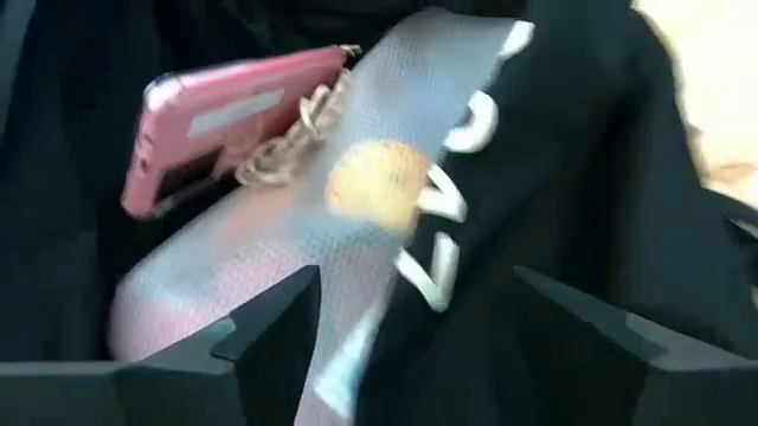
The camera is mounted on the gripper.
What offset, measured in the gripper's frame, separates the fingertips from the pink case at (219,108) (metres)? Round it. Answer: Left by 0.08 metres, up by 0.04 metres and forward by 0.08 metres.
